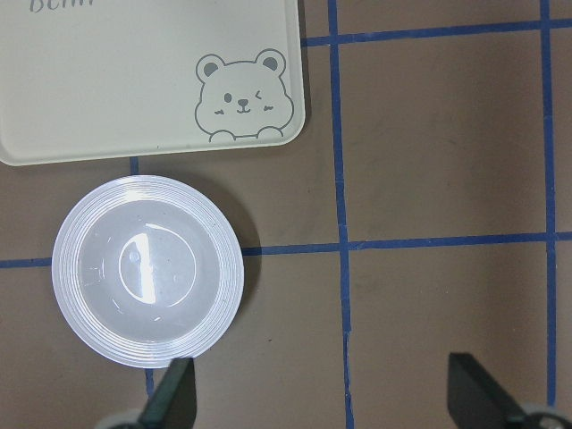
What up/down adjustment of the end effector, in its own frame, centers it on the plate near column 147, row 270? It's 1.9 inches down in the gripper's frame.
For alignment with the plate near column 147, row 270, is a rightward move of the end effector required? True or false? false
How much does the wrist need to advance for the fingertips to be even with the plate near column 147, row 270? Around 13.4 inches to go.
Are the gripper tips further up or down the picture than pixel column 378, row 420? In the picture, the gripper tips appear further up.
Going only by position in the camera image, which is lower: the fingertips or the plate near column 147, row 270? In the camera image, the fingertips appear lower than the plate near column 147, row 270.
